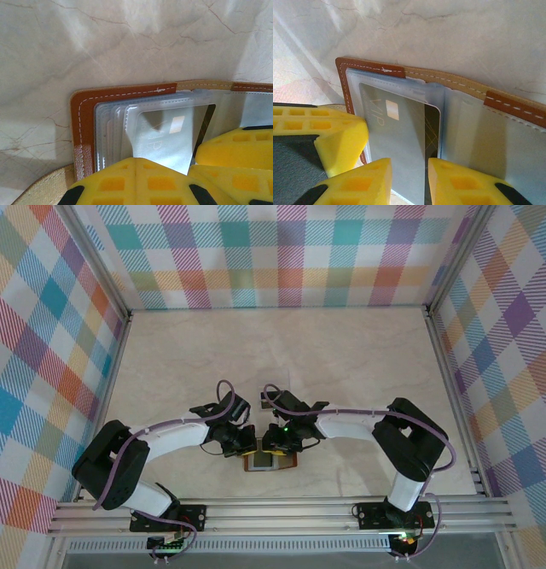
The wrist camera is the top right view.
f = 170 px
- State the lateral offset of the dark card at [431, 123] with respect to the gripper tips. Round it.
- Right: 1 centimeter.
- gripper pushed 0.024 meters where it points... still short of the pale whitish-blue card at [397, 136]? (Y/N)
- N.
